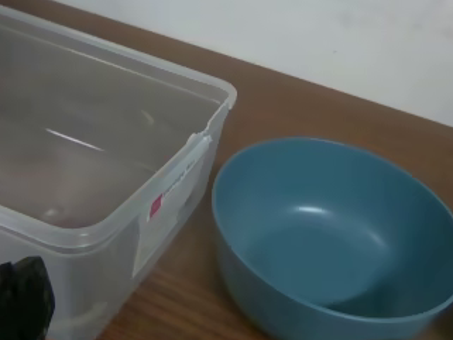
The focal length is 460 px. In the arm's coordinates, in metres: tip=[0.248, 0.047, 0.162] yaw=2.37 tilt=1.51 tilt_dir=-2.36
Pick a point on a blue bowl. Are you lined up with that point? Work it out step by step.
Blue bowl: at (343, 244)
Where the gripper would land if it went straight down: below the image
Error right in the image ~ 0.093 m
Error up in the image ~ 0.202 m
Image right, in the arm's axes = (cos(yaw), sin(yaw)) = (cos(2.37), sin(2.37)) = (-0.717, 0.697)
Image up, in the arm's axes = (-sin(yaw), cos(yaw)) = (-0.697, -0.717)
Move = error right * image right + error up * image up = 0.093 * (-0.717, 0.697) + 0.202 * (-0.697, -0.717) = (-0.207, -0.080) m
New position = tip + move = (0.248, 0.047) + (-0.207, -0.080) = (0.041, -0.033) m
Length of the move = sqrt((-0.207)**2 + (-0.080)**2) = 0.222 m
Lined up (within 0.02 m)? 0.222 >= 0.02, so no
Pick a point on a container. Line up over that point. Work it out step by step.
Container: at (65, 178)
Where the gripper would land if it went straight down: below the image
Error right in the image ~ -0.131 m
Error up in the image ~ 0.228 m
Image right, in the arm's axes = (cos(yaw), sin(yaw)) = (cos(2.37), sin(2.37)) = (-0.717, 0.697)
Image up, in the arm's axes = (-sin(yaw), cos(yaw)) = (-0.697, -0.717)
Move = error right * image right + error up * image up = -0.131 * (-0.717, 0.697) + 0.228 * (-0.697, -0.717) = (-0.065, -0.255) m
New position = tip + move = (0.248, 0.047) + (-0.065, -0.255) = (0.183, -0.208) m
Length of the move = sqrt((-0.065)**2 + (-0.255)**2) = 0.263 m
Lined up to begin with (within 0.02 m)? 0.263 >= 0.02, so no
